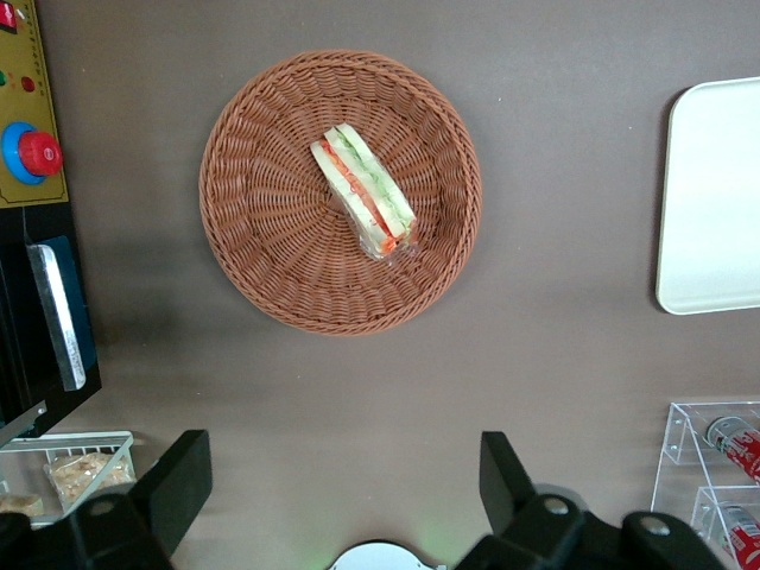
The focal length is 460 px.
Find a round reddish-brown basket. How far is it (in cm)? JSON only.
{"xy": [261, 239], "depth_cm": 53.1}
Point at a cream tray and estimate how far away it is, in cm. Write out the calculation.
Pixel: (717, 196)
Opposite edges: (707, 82), (707, 312)
Apparent size = 312 - 82 = 230 px
Actual size ≈ 26.7 cm
Depth = focal length × actual size / apparent size = 460 × 26.7 / 230 = 53.4 cm
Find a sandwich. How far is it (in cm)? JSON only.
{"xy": [365, 191], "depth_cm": 43.3}
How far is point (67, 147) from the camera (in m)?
0.508
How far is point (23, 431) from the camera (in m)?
0.431
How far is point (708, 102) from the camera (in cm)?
49.9
